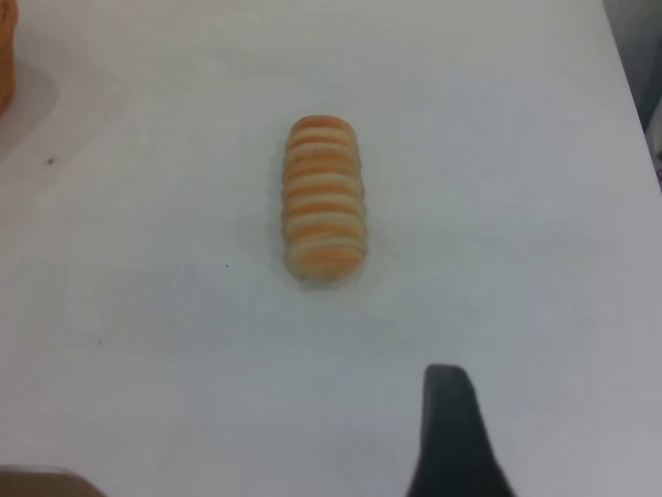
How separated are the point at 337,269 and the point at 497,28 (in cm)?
33.7

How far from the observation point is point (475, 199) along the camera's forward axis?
0.518m

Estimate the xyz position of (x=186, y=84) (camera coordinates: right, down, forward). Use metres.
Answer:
(-0.125, -0.153, 0.570)

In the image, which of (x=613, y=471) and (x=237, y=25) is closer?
(x=613, y=471)

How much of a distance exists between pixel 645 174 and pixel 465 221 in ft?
0.550

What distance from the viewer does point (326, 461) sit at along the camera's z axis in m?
0.406

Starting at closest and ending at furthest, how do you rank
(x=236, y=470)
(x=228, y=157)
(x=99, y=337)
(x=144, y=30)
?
(x=236, y=470), (x=99, y=337), (x=228, y=157), (x=144, y=30)

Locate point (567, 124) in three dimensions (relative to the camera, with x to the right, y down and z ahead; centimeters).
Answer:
(21.5, -11.5, 56.4)

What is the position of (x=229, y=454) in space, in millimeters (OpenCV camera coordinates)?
(-62, 129, 406)

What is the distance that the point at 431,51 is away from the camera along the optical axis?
60.6 cm

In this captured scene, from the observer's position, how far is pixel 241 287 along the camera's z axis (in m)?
0.467

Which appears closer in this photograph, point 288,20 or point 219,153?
point 219,153

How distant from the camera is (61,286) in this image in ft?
1.515

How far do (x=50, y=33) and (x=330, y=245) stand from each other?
0.364m

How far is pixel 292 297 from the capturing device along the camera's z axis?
46.4 cm

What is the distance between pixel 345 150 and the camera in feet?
1.603

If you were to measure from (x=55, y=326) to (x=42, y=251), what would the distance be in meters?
0.065

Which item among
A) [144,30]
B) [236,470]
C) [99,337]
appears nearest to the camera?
[236,470]

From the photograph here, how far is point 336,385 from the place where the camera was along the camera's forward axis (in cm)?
43.2

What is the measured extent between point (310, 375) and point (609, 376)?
0.209 m

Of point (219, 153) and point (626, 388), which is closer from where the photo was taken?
point (626, 388)

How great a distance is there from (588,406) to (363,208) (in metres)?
0.208

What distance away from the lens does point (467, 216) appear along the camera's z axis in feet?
1.668
